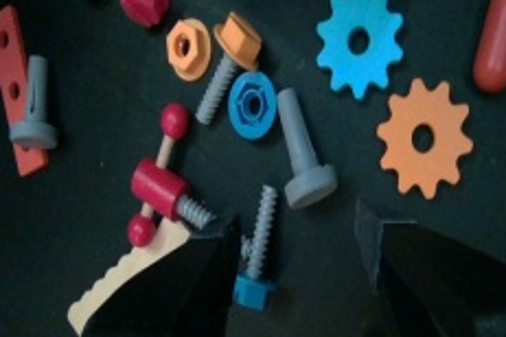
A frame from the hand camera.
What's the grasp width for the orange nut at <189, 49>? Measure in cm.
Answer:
I'd put it at 3 cm.
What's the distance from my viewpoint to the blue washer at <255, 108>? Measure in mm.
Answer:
About 235 mm.
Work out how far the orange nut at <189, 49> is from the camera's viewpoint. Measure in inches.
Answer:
It's roughly 10 in from the lens.
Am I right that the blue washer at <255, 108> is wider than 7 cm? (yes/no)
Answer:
No.
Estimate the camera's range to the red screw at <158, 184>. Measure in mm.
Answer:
Its depth is about 242 mm.
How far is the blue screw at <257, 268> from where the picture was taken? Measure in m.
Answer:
It's 0.22 m away.
